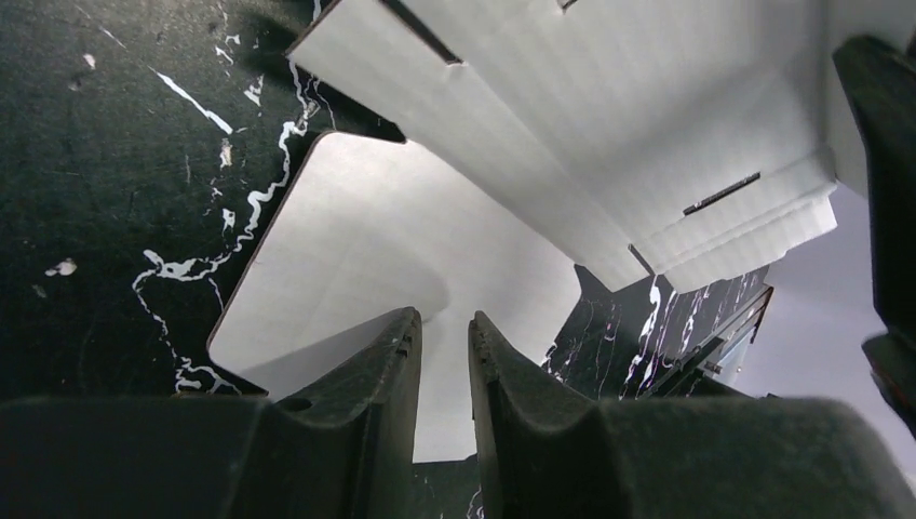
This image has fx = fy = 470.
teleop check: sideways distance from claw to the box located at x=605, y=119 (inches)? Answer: Maybe 1.9 in to the right.
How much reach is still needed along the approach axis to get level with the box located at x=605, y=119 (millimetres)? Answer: About 36 mm.
